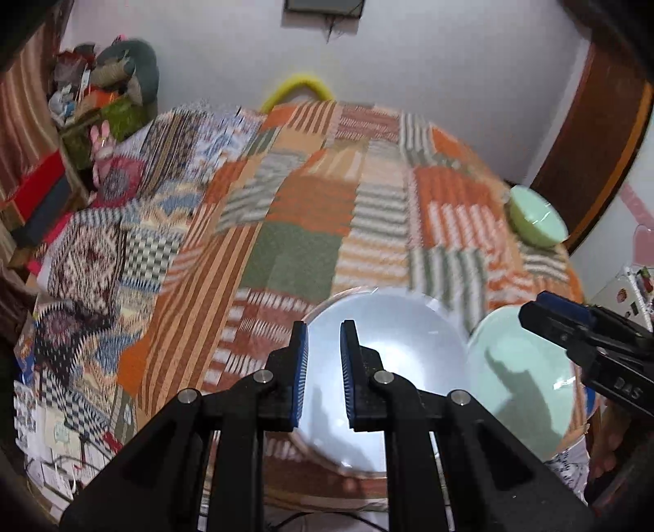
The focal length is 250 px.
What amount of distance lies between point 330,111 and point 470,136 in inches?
56.00

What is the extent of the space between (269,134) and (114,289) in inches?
20.79

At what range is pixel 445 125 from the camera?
141.5 centimetres

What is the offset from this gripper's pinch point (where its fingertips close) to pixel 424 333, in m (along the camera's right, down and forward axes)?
(0.068, 0.013, 0.031)

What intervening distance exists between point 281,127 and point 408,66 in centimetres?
111.5

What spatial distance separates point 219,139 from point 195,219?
1.084ft

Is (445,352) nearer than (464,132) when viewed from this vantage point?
Yes

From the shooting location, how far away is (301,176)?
0.38 meters

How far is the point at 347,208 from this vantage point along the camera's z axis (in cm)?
34.8

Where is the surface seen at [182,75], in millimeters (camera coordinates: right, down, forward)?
(-847, -1100, 957)

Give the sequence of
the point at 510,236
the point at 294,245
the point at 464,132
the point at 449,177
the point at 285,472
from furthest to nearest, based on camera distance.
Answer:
the point at 464,132 > the point at 449,177 > the point at 510,236 > the point at 294,245 > the point at 285,472

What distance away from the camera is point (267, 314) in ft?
0.79

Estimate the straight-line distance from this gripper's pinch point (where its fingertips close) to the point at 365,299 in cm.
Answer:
6.7

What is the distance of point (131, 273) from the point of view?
15.52 inches

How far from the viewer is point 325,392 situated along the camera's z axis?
0.528 ft

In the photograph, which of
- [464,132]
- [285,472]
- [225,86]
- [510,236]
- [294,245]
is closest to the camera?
[285,472]

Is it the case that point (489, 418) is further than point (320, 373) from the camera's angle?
No

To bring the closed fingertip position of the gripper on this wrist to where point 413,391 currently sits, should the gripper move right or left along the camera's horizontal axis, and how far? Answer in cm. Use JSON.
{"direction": "right", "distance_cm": 2.7}

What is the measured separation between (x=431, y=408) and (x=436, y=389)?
0.340 feet

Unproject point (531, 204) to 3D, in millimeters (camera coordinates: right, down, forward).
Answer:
(416, -122, 376)

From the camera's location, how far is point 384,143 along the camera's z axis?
1.917ft

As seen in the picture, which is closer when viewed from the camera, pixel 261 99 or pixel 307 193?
pixel 307 193

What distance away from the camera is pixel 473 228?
0.32m

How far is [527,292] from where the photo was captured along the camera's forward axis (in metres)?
0.27

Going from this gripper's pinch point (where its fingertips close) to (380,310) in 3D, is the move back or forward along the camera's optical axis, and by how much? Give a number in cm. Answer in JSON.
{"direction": "forward", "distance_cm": 5.4}

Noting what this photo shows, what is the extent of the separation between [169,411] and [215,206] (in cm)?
45.7

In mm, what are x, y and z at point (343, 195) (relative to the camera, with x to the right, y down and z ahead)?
(23, -102, 363)
